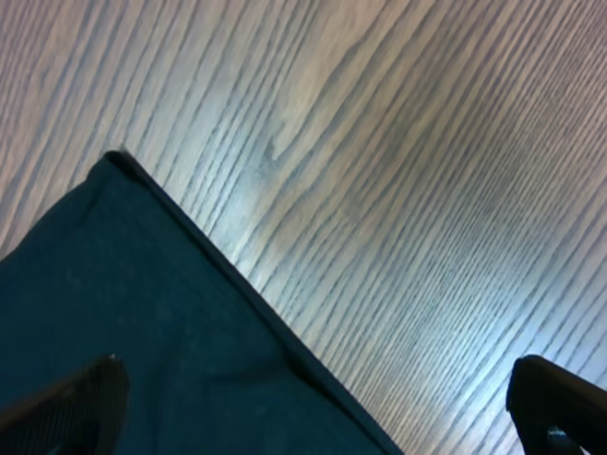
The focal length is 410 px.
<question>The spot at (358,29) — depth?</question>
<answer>20.6 centimeters</answer>
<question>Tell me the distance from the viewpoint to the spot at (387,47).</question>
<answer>20.7 centimeters</answer>
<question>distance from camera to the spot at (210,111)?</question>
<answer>21.8 centimeters</answer>
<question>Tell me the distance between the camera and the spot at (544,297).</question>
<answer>22.7 centimeters</answer>
